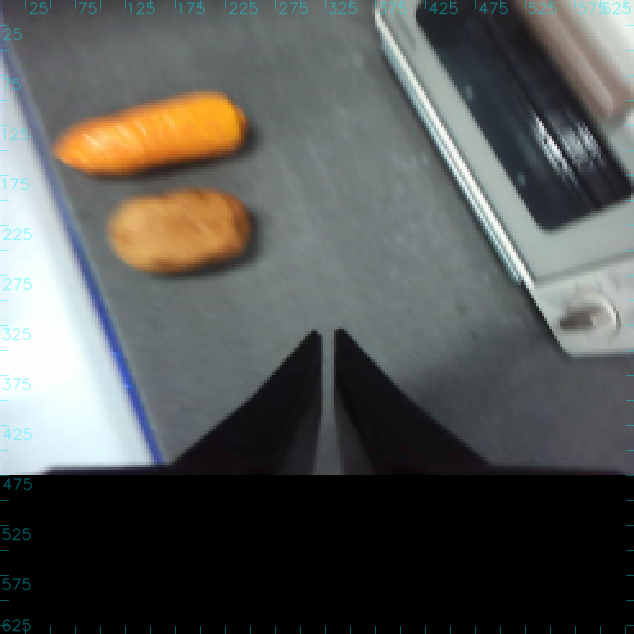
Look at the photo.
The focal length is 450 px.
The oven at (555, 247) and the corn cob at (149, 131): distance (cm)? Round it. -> Approx. 32 cm
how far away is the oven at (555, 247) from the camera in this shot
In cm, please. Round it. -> Approx. 34 cm
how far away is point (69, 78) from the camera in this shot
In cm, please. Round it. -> Approx. 37 cm
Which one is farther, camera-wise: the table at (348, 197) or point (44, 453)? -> The table at (348, 197)
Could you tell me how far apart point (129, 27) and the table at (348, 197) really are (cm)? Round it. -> Approx. 25 cm
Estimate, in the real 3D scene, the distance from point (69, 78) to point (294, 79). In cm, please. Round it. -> Approx. 19 cm
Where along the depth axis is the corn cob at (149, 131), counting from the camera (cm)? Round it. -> Approx. 33 cm
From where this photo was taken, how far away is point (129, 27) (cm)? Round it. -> Approx. 40 cm
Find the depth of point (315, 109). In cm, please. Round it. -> Approx. 41 cm
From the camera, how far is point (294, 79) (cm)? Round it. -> Approx. 42 cm
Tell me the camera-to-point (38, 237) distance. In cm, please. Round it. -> Approx. 33 cm
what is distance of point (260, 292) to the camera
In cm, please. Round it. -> Approx. 35 cm
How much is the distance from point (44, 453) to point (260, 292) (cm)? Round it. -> Approx. 17 cm
